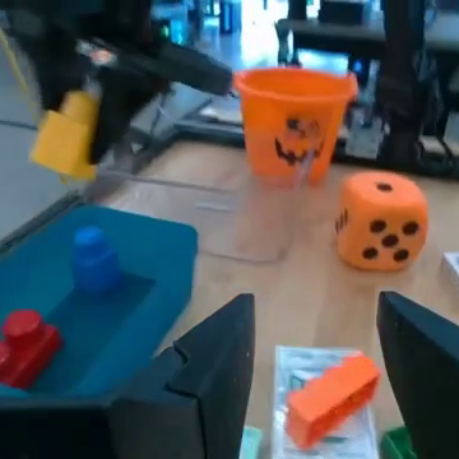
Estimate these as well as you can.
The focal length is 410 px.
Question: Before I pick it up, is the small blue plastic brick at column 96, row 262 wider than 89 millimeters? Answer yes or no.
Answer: No

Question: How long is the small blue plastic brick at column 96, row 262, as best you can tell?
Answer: 60 millimeters

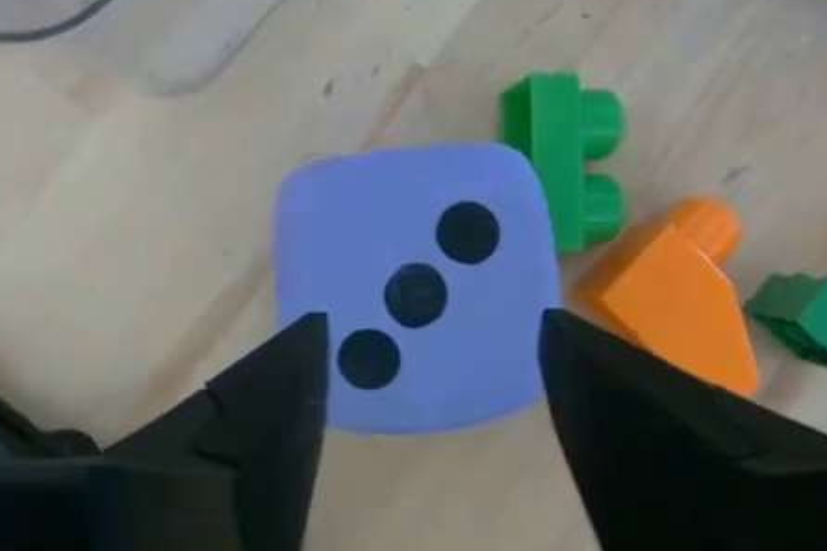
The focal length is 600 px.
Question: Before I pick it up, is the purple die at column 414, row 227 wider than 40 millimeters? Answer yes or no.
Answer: Yes

